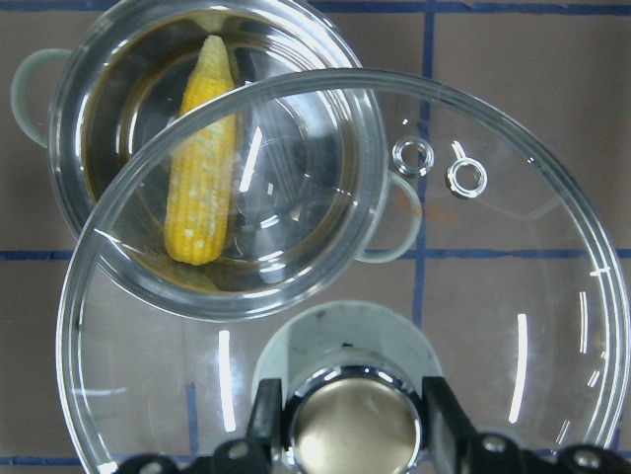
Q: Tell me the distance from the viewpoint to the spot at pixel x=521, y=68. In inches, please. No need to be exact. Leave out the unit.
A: 17
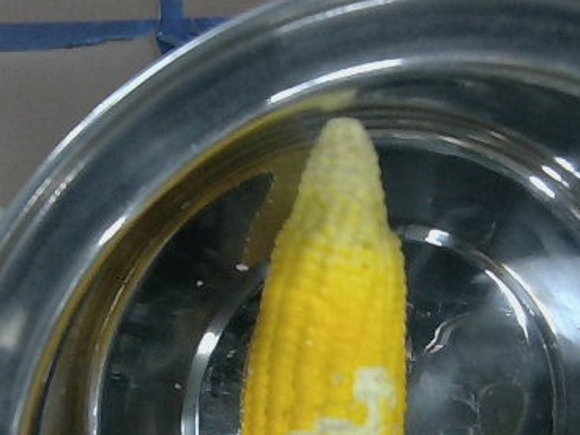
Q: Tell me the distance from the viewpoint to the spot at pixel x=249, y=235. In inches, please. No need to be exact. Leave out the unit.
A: 9
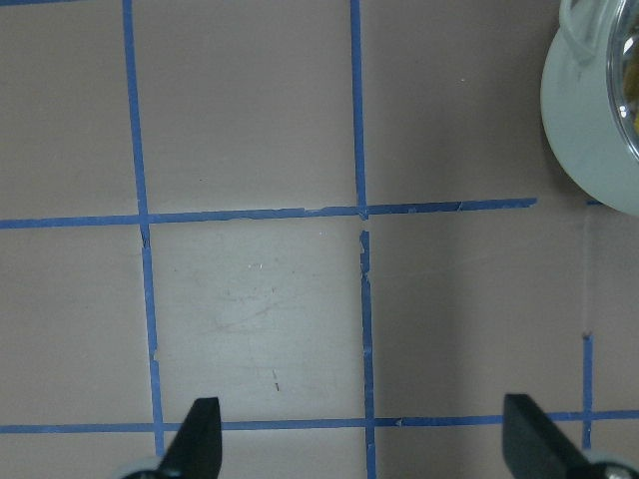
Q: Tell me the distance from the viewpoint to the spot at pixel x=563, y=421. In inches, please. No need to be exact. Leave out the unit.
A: 20
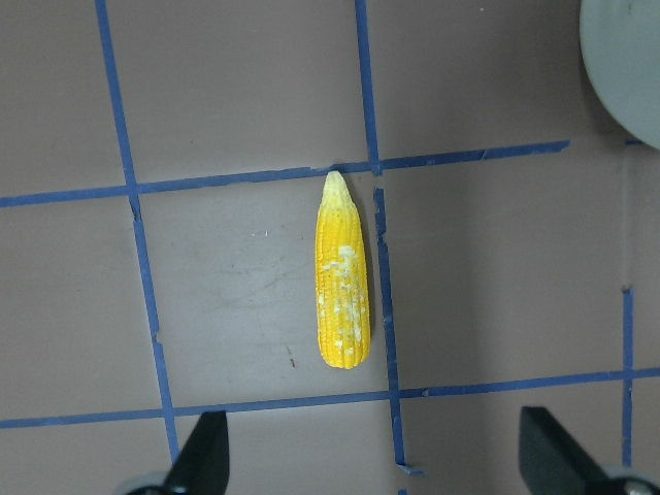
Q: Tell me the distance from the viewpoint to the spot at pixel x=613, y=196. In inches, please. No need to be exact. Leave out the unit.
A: 18
